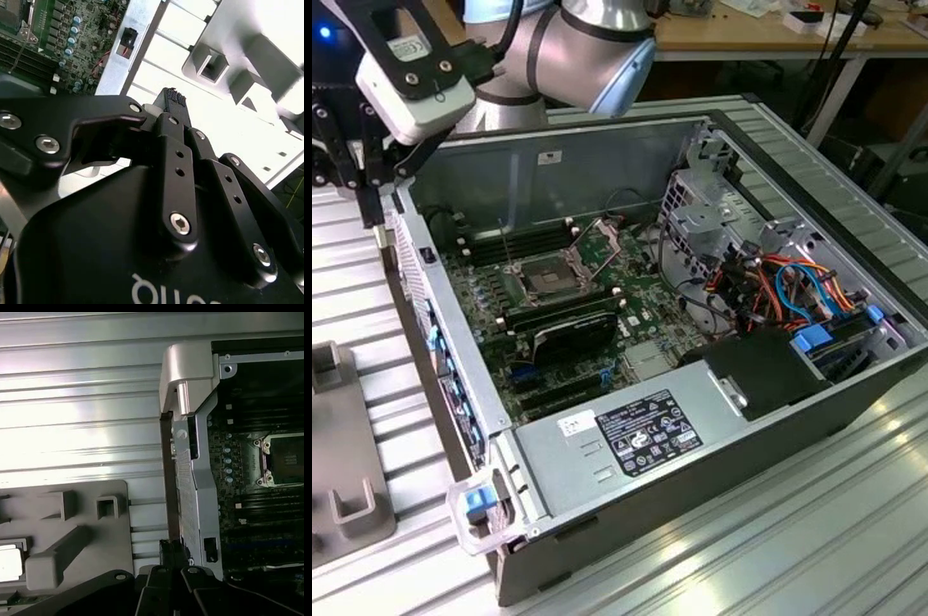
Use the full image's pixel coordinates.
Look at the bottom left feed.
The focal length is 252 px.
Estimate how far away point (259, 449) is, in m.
0.352
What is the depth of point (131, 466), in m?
0.367
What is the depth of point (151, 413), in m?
0.368
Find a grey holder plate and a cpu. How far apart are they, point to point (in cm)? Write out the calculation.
Grey holder plate: at (114, 528), depth: about 36.2 cm
Cpu: at (6, 563), depth: about 34.3 cm
Offset in the image plane: about 15.3 cm
Depth offset = 36.2 - 34.3 = 1.9 cm
Distance = sqrt(offset in the image plane^2 + depth offset^2) = sqrt(15.3^2 + 1.9^2) = 15.4 cm
